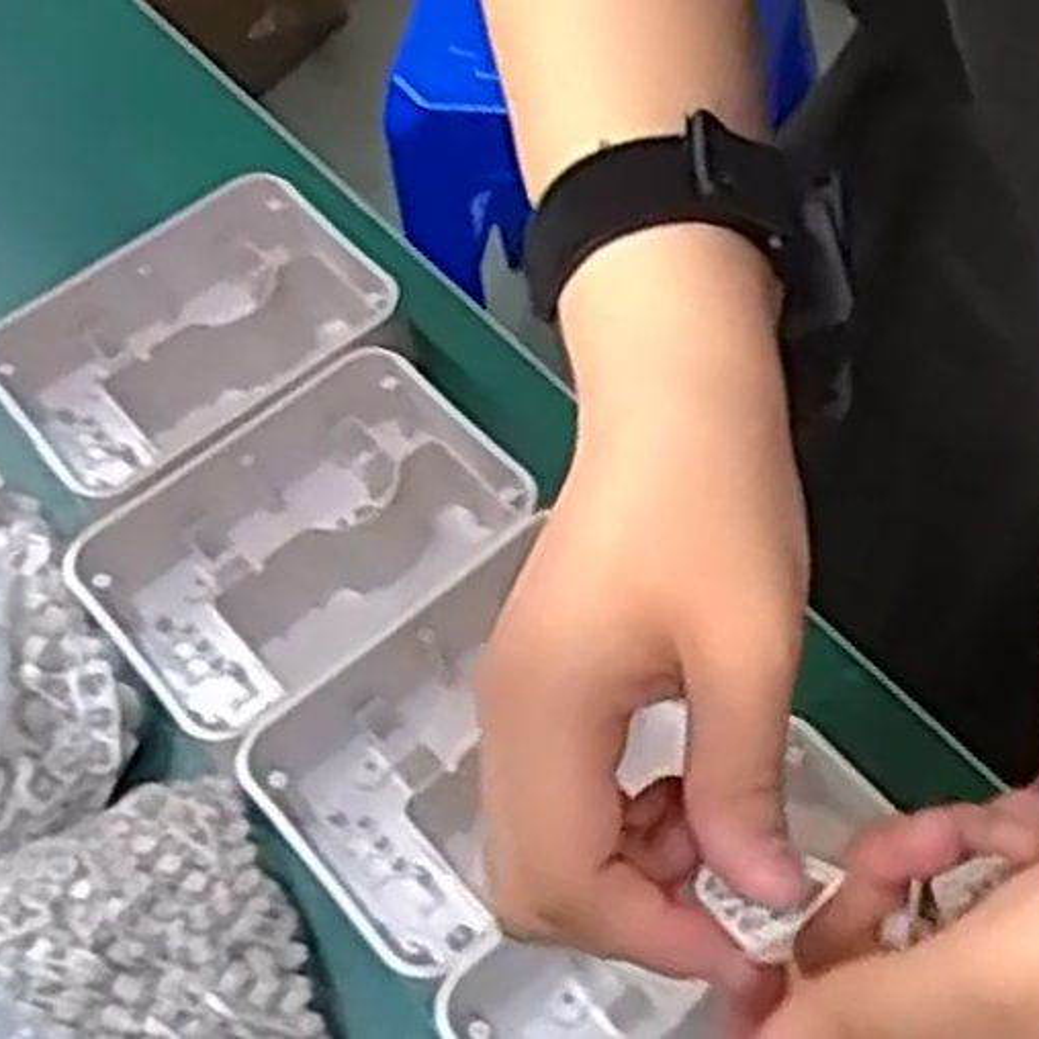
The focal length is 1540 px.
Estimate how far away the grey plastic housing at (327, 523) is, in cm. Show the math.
Edges: (130, 663), (468, 419)
Physical size ≈ 13.5 cm
Size in pixels = sqrt((468 - 130)^2 + (663 - 419)^2) = 417 px
Distance = focal length * physical size / size in pixels = 1540 * 13.5 / 417 = 49.9 cm
